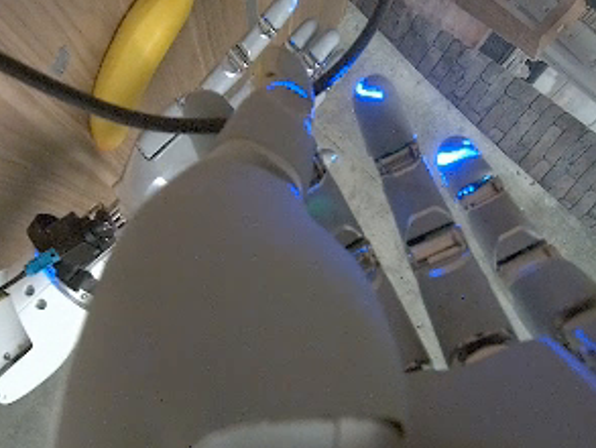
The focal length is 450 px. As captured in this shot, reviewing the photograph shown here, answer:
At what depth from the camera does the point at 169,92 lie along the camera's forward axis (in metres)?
0.534

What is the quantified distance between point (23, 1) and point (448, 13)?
2.018 ft

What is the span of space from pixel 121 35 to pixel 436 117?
64.8 cm

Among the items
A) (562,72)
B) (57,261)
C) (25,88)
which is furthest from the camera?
(562,72)

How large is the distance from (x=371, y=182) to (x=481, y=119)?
0.214 metres

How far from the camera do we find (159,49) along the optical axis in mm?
405

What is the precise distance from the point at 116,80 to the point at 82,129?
0.070m

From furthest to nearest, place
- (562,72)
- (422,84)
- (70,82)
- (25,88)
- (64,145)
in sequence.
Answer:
(422,84) > (562,72) > (64,145) > (70,82) > (25,88)

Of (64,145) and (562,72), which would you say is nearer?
(64,145)

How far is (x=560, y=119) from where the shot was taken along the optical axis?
2.421ft

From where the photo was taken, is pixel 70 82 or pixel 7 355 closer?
pixel 7 355

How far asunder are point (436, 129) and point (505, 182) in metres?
0.160

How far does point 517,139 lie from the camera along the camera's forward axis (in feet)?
2.650

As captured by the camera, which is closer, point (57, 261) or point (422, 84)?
point (57, 261)

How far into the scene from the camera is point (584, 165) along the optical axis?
0.765m

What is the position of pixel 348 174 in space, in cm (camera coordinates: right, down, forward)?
(9.6, -8.4, 86.5)

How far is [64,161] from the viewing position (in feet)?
1.465

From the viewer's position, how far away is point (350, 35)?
0.913m

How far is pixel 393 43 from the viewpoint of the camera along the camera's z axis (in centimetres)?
85.1

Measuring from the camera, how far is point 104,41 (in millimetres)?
395

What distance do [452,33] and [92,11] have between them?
57.5 cm

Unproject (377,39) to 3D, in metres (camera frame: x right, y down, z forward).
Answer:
(0.148, -0.313, 0.871)

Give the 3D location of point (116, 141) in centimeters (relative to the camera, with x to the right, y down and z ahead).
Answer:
(-18.0, -7.4, 45.4)
